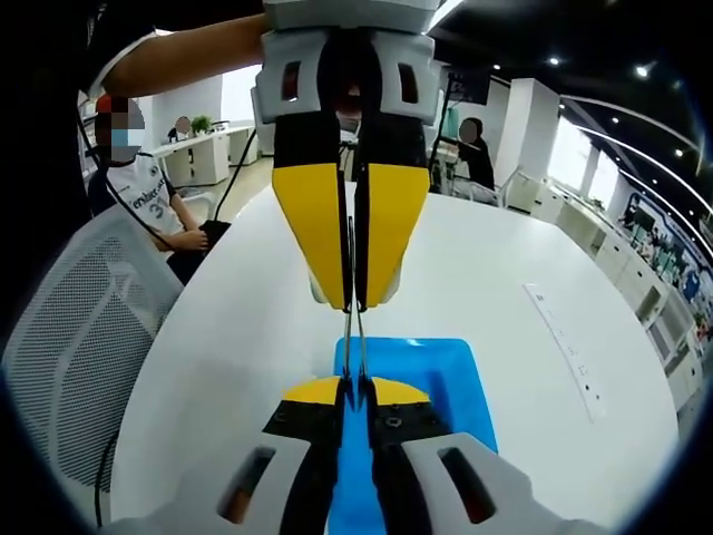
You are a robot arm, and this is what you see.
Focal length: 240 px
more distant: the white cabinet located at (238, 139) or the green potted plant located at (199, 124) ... The white cabinet
